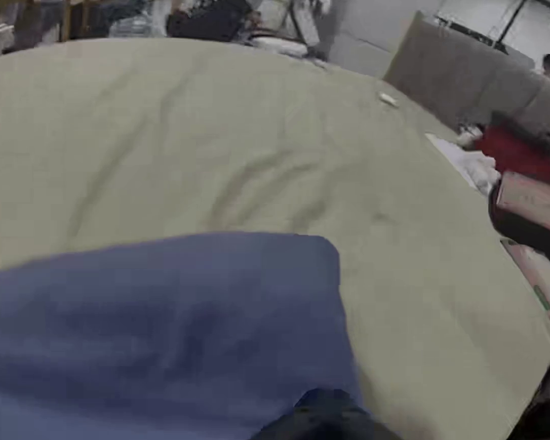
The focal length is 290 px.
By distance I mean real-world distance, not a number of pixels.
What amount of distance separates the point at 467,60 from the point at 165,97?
38.41 inches

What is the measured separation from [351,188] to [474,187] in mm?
368

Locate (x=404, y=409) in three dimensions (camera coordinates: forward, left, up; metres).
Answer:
(0.151, -0.085, -0.127)

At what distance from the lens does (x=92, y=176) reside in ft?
0.79

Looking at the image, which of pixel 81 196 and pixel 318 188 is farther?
pixel 318 188

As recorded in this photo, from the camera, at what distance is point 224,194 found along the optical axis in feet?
0.87

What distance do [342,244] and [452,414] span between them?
0.17 metres

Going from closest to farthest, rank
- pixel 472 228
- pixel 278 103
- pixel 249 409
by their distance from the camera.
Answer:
pixel 249 409 < pixel 472 228 < pixel 278 103

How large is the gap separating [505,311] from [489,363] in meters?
0.09

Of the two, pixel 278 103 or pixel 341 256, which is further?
pixel 278 103

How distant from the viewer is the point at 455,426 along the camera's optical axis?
0.14 meters

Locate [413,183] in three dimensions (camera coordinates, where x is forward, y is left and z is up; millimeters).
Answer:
(406, -207, 62)

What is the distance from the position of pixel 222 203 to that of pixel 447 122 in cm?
96.7

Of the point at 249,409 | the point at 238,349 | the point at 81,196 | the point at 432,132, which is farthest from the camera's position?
the point at 432,132

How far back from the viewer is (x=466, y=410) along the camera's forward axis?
15.3 centimetres

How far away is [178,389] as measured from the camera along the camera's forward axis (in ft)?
0.39

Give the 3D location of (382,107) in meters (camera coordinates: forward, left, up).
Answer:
(0.727, -0.280, 0.322)

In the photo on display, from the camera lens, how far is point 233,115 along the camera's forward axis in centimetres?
40.2

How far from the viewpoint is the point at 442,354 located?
19.0 centimetres

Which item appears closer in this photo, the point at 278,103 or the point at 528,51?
the point at 278,103

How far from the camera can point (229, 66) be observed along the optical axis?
2.043 ft

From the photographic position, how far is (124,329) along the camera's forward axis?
13.8cm

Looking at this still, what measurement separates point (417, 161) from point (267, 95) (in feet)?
0.98
